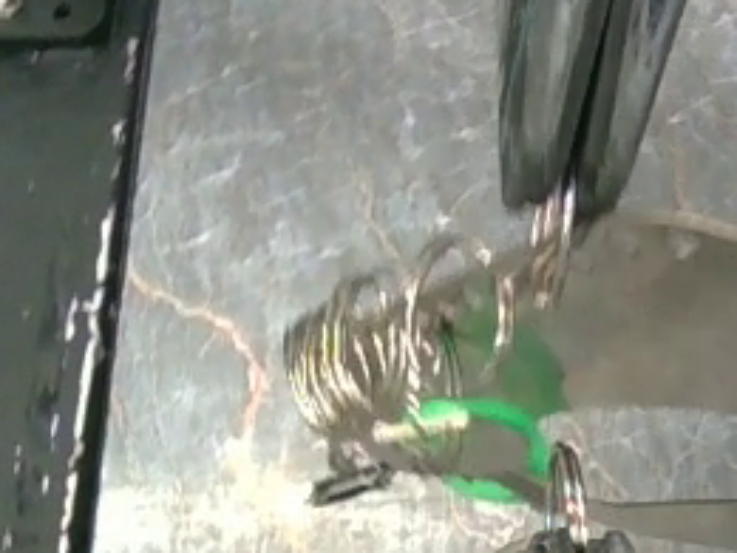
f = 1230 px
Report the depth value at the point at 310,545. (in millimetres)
The camera is 390 millimetres from the point at 310,545.
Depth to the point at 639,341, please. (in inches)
Roughly 5.5 inches.
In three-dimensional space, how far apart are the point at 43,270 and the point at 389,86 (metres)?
Roughly 0.137 metres in a straight line.
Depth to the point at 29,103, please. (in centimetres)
The point at 29,103 sits about 48.0 centimetres away.
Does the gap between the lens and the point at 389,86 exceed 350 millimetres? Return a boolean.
True
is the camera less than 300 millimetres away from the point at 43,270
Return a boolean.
False
